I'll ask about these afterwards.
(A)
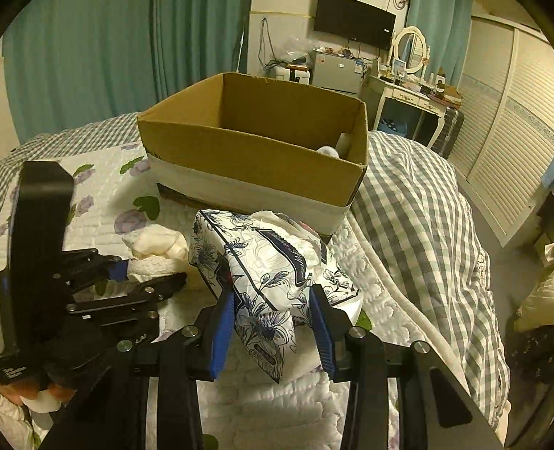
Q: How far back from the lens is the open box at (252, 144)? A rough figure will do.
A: 16 centimeters.
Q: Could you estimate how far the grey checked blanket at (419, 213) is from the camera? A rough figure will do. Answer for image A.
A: 19 centimeters.
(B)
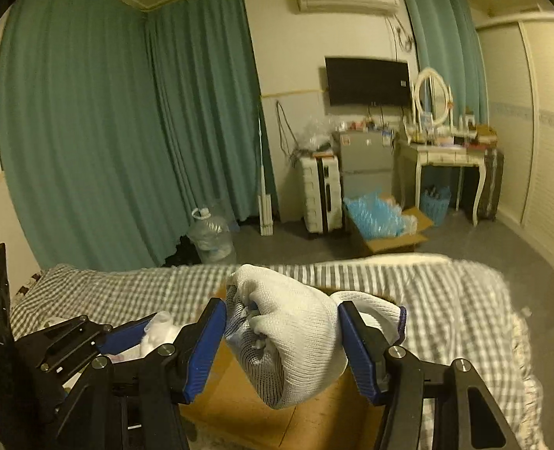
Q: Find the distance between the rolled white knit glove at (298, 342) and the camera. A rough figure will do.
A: 9 centimeters.
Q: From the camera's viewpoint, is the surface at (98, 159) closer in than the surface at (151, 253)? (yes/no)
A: Yes.
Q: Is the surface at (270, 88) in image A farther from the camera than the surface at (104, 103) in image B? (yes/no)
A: No.
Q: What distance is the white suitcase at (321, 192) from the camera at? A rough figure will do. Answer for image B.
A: 169 centimeters.
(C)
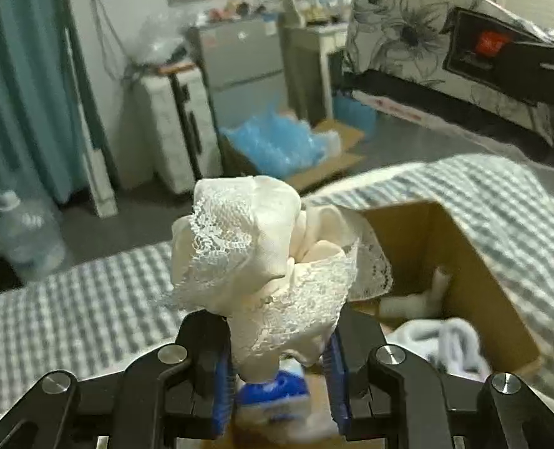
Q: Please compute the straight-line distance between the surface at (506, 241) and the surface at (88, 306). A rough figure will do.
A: 46 centimeters.
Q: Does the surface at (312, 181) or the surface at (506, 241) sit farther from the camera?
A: The surface at (312, 181).
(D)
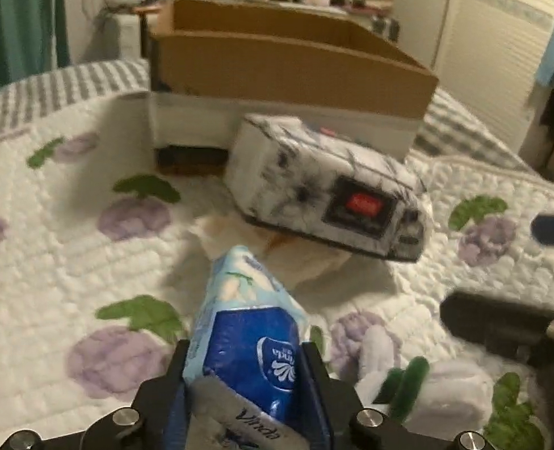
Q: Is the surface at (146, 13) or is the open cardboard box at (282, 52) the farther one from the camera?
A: The surface at (146, 13).
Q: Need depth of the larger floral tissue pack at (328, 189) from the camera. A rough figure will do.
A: 17 centimeters.
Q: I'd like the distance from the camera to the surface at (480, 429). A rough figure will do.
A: 12 centimeters.
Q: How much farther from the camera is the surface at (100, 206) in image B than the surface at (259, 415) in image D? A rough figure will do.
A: 106 centimeters.
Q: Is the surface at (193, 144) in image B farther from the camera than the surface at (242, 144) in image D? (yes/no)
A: Yes.
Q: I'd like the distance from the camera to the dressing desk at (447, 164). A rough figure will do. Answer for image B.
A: 148 centimeters.
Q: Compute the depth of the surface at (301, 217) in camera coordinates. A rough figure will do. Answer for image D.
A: 17 centimeters.
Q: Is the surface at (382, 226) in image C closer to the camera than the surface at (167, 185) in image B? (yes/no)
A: Yes.
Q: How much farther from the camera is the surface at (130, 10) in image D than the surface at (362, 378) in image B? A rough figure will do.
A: 133 centimeters.
